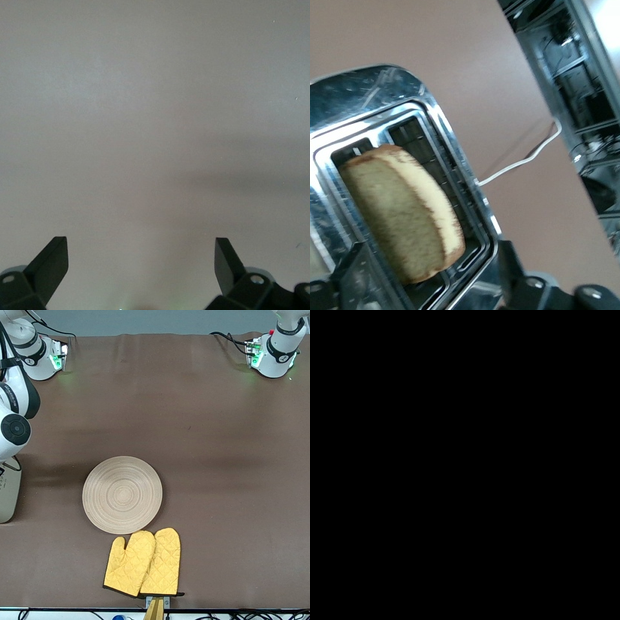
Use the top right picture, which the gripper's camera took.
how far between the bread at column 403, row 219 and the toaster at column 323, row 115
=> 9.4 centimetres
I'm curious how long the bread at column 403, row 219 is.
=> 9.6 centimetres
From the camera, how far is the toaster at column 323, row 115?
=> 20.8 centimetres
